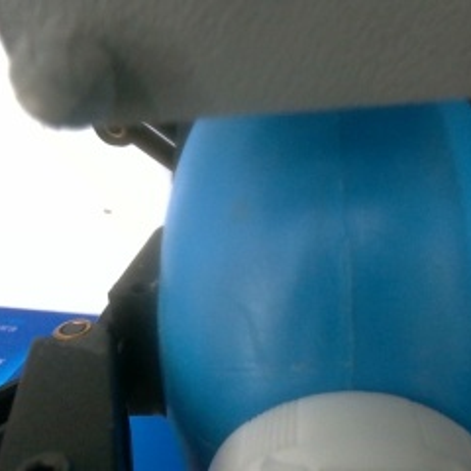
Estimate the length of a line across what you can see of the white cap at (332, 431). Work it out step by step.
Actual span: about 3.3 cm
Opposite edges: (234, 431), (468, 431)
Span in the image = 468 - 234 = 234 px
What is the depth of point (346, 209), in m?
0.06
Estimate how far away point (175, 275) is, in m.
0.07
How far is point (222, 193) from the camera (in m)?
0.07
